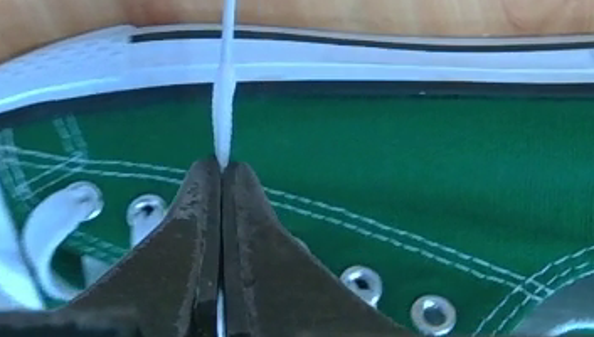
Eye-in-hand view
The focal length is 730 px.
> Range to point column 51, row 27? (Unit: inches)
7.5
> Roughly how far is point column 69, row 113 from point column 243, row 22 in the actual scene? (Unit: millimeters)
51
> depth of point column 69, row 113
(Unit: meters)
0.173
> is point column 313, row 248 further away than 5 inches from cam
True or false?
true
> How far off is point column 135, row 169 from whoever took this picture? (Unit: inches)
6.8
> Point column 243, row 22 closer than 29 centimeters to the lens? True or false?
true
